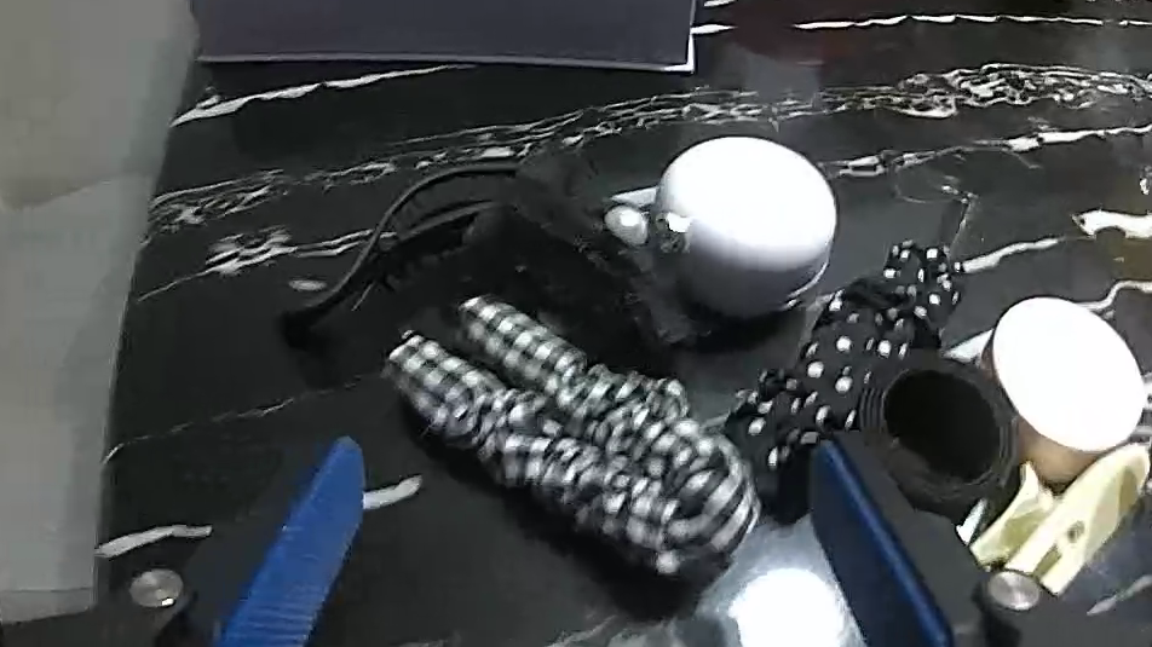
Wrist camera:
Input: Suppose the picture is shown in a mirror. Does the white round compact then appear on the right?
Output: no
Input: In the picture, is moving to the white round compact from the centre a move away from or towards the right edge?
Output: towards
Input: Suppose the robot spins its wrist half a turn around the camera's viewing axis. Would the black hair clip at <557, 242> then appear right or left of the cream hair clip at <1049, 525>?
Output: right
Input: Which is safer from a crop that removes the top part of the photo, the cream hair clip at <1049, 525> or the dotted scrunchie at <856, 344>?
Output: the cream hair clip
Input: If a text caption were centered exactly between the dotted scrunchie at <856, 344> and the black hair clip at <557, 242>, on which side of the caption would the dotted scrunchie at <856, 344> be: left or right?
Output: right
